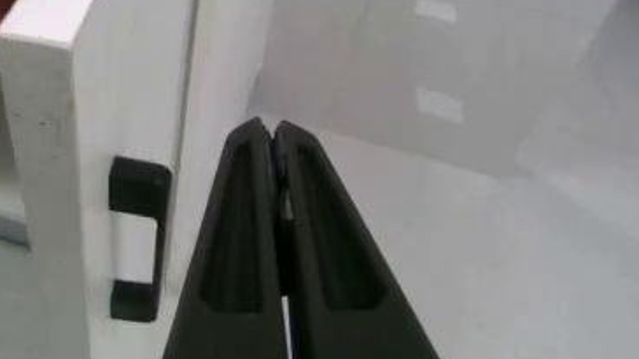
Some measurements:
Can you measure point column 415, row 149 to point column 485, row 190?
Options: 19.3 cm | 42.4 cm | 8.8 cm
Answer: 19.3 cm
Camera-to-point column 431, row 253 range?
Options: 110.9 cm | 208.0 cm | 59.1 cm
Answer: 110.9 cm
Which one is more in the foreground, point column 489, row 277 or point column 6, row 240?
Options: point column 6, row 240 | point column 489, row 277
Answer: point column 6, row 240
When you look at this picture and think about how far things are from the camera, which would you say is nearer, point column 415, row 149 or point column 37, row 170?
Options: point column 37, row 170 | point column 415, row 149
Answer: point column 37, row 170
what is distance of point column 485, row 190 to the camera
Options: 57.4 cm | 125.1 cm | 594.2 cm | 272.6 cm
Answer: 125.1 cm
